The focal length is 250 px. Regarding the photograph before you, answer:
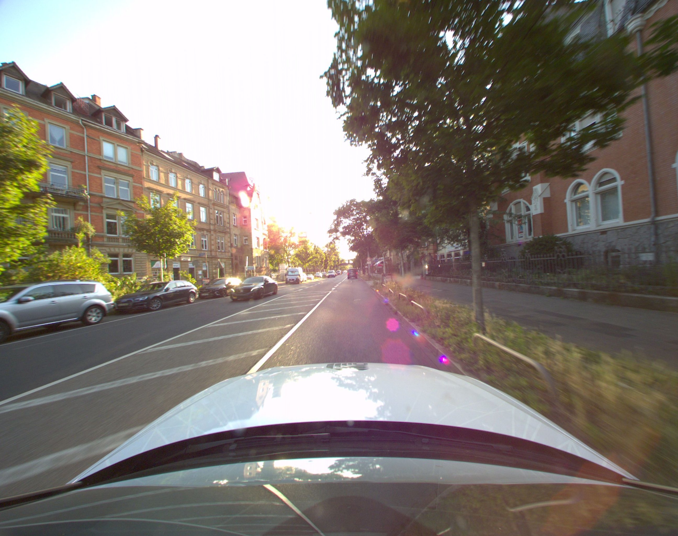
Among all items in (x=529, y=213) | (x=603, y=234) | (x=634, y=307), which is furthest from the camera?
(x=529, y=213)

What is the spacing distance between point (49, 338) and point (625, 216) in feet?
72.1

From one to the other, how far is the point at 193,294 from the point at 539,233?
2182 cm

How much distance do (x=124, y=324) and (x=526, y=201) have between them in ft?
76.4

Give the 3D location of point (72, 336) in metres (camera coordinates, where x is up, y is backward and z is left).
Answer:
(-2.01, -7.36, 7.86)

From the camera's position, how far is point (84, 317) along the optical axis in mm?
9125

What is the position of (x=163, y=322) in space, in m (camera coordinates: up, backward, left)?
(-1.91, -8.71, 6.17)

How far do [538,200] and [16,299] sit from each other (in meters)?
23.6

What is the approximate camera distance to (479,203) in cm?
514

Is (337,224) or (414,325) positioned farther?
(337,224)

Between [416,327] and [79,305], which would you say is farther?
[79,305]

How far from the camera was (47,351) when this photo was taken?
5803 millimetres

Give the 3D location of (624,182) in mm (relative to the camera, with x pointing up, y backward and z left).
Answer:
(3702, -11338, -12559)

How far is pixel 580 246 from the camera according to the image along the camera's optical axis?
13601mm

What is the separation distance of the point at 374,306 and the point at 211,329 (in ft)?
19.8

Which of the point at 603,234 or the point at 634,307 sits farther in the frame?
the point at 603,234

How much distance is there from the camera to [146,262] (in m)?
27.8

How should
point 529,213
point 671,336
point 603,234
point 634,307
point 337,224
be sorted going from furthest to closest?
1. point 337,224
2. point 529,213
3. point 603,234
4. point 634,307
5. point 671,336

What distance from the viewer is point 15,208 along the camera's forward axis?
922cm

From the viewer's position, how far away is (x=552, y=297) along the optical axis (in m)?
8.08

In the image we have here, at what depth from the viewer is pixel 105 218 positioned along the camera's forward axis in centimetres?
2476

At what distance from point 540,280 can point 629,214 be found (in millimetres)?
5814

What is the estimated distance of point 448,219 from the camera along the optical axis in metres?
6.07
